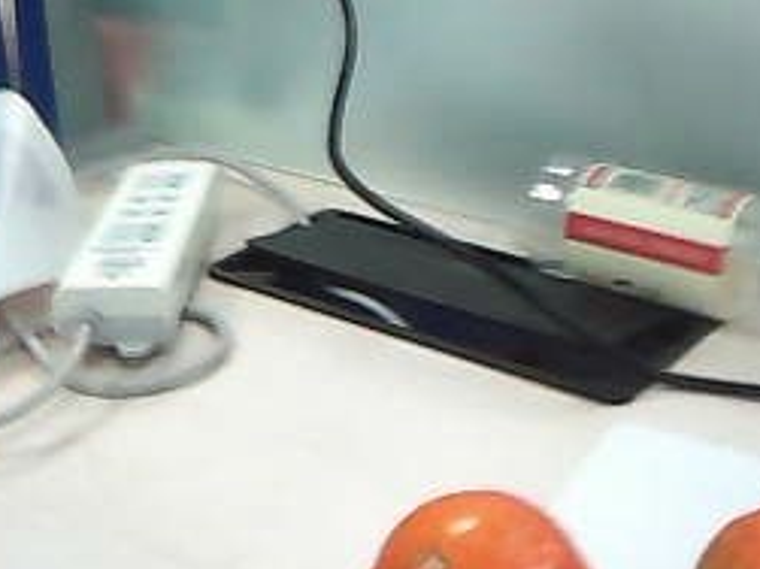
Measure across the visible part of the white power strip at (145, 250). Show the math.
Actual size ≈ 6.4 cm
Edge pixels: (95, 226), (199, 276)
Size in the image = √((199 − 95)² + (276 − 226)²) = 115 px
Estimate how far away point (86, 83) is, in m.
1.006
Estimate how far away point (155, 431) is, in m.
0.624
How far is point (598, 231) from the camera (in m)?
0.692
